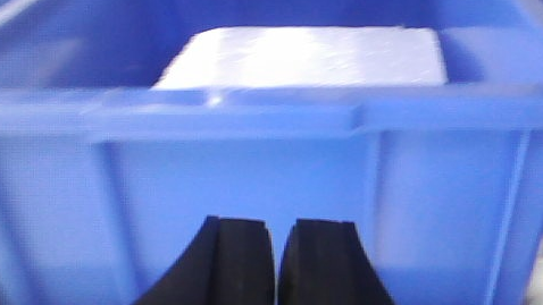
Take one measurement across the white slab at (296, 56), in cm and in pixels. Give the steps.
Real span ≈ 25.2 cm
Edges: (173, 59), (442, 54)
Apparent span = √((442 - 173)² + (59 - 54)²) = 269 px
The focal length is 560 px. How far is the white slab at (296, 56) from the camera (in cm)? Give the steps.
Depth = focal length · real span / apparent span = 560 · 25.2 / 269 = 52.5 cm
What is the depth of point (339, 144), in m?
0.266
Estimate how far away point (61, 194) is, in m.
0.301
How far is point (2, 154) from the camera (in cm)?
28.9
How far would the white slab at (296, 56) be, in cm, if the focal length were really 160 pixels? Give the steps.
Depth = focal length · real span / apparent span = 160 · 25.2 / 269 = 15.0 cm
